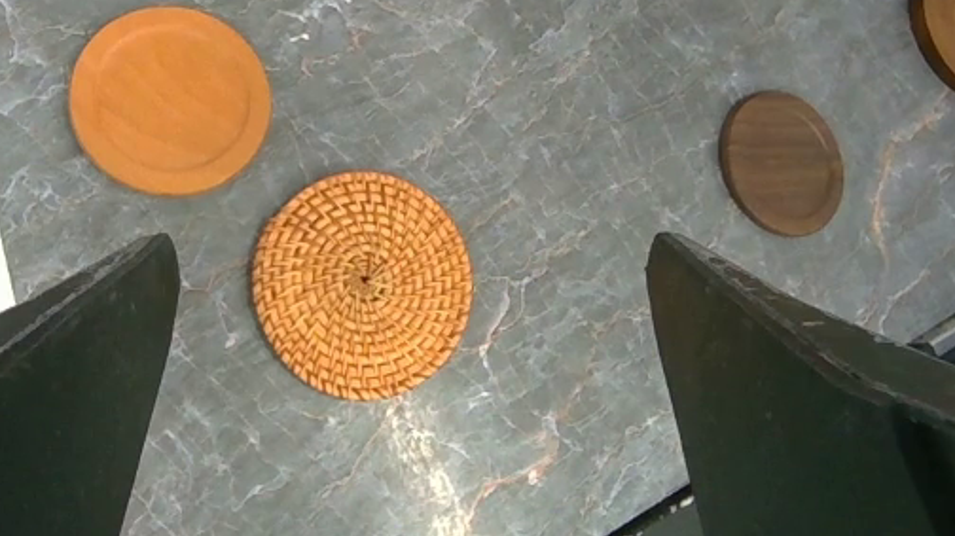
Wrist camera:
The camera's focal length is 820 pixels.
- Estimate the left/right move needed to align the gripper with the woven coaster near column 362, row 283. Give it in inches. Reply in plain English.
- Laterally, the woven coaster near column 362, row 283 lies away from the gripper tips by 1.0in to the left.
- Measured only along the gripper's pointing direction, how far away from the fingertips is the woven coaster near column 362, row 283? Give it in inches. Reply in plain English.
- The forward offset of the woven coaster near column 362, row 283 from the gripper's fingertips along the tool axis is 4.7in.
